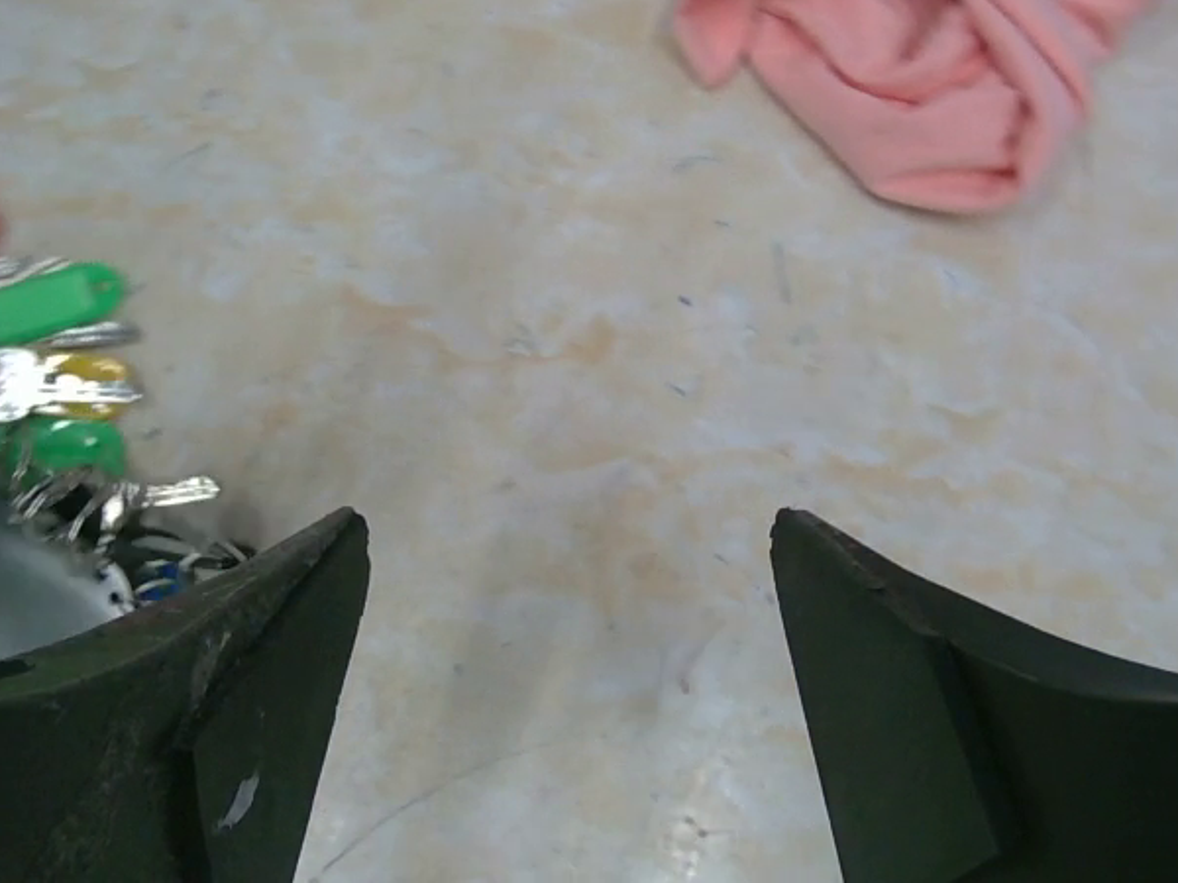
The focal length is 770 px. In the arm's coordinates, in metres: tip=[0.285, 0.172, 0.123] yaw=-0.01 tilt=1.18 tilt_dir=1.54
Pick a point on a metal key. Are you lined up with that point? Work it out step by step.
Metal key: pixel (30, 383)
Spot straight below the gripper: (559, 581)
Gap right in the image ≈ -0.178 m
Gap up in the image ≈ 0.061 m
Image right, in the arm's axes = (cos(yaw), sin(yaw)) = (cos(-0.01), sin(-0.01)) = (1.000, -0.010)
Image up, in the arm's axes = (-sin(yaw), cos(yaw)) = (0.010, 1.000)
Move = gap right × image right + gap up × image up = -0.178 × (1.000, -0.010) + 0.061 × (0.010, 1.000) = (-0.177, 0.063) m
Goal = tip + move = (0.285, 0.172) + (-0.177, 0.063) = (0.108, 0.235) m
Length of the move = √((-0.177)² + 0.063²) = 0.188 m
Lined up (within 0.02 m)? 0.188 ≥ 0.02, so no
